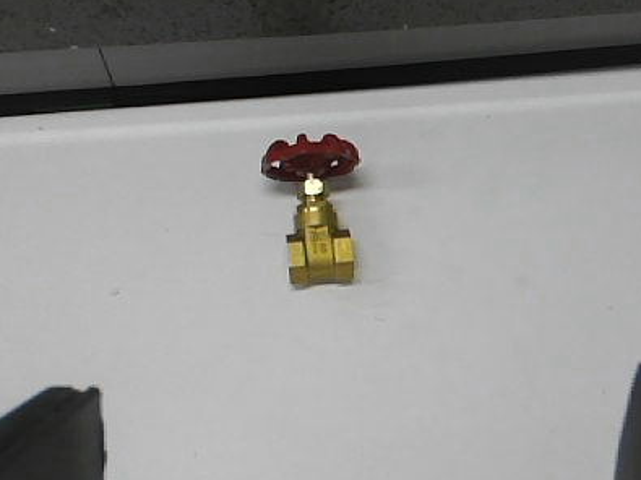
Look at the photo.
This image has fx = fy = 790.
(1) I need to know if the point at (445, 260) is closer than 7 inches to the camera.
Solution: no
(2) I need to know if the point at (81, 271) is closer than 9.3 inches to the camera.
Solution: no
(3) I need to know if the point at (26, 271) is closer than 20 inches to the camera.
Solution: yes
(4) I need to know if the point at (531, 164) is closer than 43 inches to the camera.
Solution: yes
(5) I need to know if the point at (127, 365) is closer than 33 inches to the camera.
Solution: yes
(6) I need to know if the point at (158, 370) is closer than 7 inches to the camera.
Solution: no
